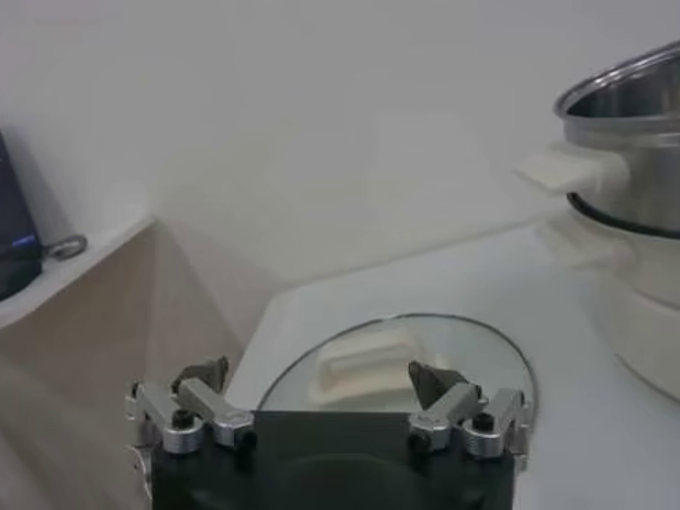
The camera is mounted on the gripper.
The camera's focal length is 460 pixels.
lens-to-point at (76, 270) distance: 0.597 m
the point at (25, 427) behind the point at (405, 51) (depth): 0.384 m
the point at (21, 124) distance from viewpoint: 0.766 m
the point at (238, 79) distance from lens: 0.699 m
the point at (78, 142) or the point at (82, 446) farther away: the point at (82, 446)
